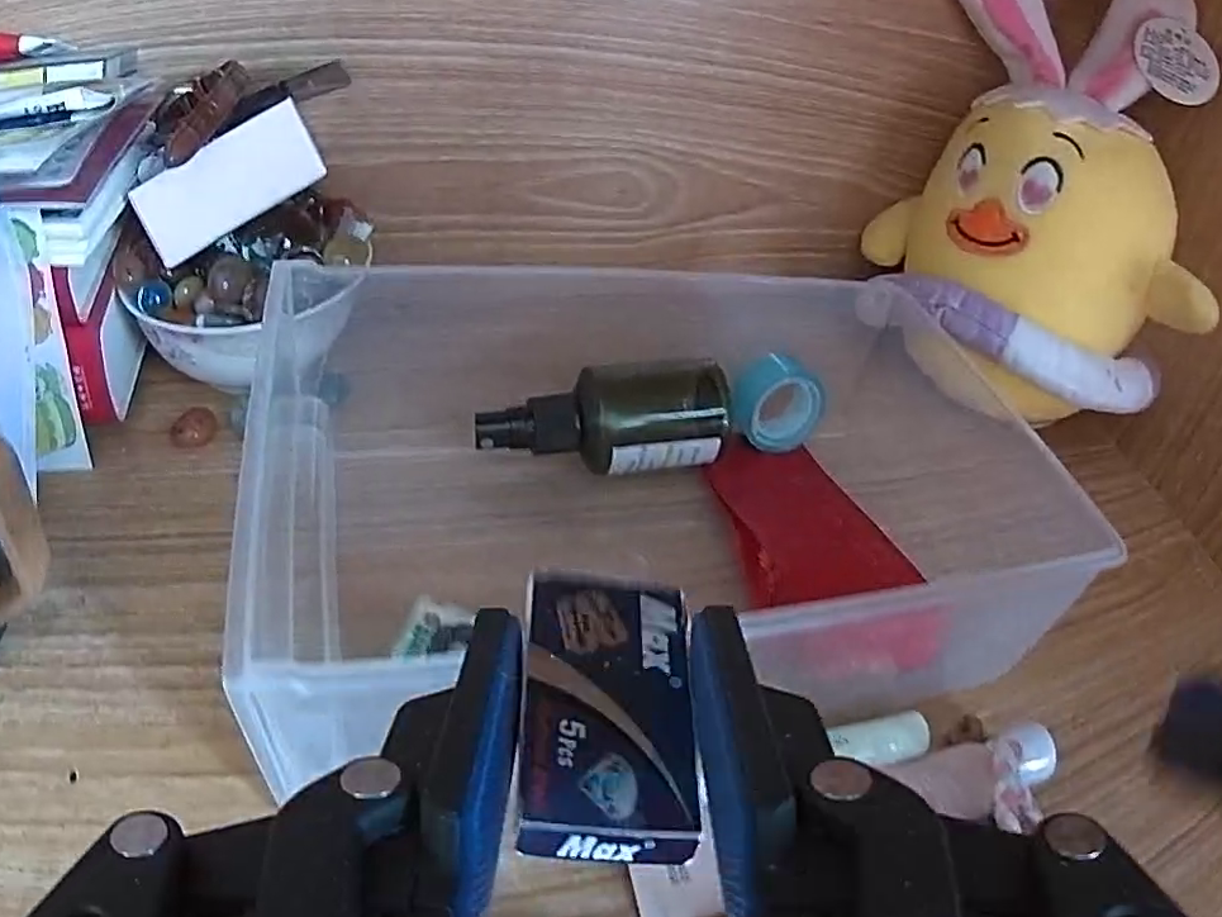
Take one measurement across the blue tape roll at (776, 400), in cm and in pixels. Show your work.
True size ≈ 4.2 cm
Opposite edges: (778, 354), (778, 452)
Size in pixels = 452 - 354 = 98 px
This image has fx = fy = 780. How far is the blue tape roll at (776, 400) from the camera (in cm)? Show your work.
Distance = focal length × true size / size in pixels = 780 × 4.2 / 98 = 33.4 cm
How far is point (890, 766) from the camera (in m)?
0.219
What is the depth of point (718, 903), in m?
0.182
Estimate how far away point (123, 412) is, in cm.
27.1
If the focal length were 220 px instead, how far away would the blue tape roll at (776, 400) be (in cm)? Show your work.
Distance = focal length × true size / size in pixels = 220 × 4.2 / 98 = 9.4 cm
